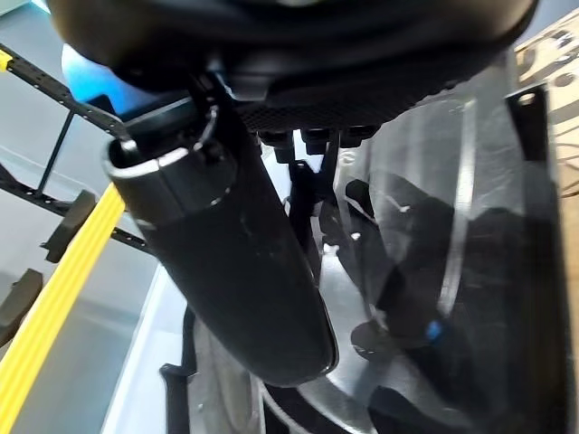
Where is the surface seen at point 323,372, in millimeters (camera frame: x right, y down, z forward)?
(11, 45, 85)

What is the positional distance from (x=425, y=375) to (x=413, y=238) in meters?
0.07

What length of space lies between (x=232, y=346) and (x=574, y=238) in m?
0.15

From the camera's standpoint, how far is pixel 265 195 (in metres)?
0.06

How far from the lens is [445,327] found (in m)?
0.13

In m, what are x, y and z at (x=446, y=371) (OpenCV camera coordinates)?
(0.069, 0.063, 0.119)

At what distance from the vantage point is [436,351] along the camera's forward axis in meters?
0.12

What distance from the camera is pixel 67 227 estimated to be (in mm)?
629

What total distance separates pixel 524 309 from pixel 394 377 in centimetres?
6.3

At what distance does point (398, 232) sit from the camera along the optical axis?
0.16 m

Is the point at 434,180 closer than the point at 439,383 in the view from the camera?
No

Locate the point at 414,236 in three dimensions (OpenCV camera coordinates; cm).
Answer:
(7.3, 0.6, 15.7)

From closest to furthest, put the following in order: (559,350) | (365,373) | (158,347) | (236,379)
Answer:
(559,350) → (365,373) → (236,379) → (158,347)

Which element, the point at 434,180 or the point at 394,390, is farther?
the point at 434,180

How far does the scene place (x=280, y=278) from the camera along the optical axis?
6.8 cm

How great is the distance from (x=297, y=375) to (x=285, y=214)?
49mm

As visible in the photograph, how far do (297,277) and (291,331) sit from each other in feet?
0.05

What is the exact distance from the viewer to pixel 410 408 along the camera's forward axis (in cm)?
12.0

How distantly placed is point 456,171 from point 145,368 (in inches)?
13.91

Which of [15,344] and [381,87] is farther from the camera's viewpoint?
[15,344]

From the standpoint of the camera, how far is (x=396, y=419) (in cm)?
12.0

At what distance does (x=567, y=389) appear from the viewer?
9.3cm

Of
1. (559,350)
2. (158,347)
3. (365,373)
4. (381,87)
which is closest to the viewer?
(381,87)
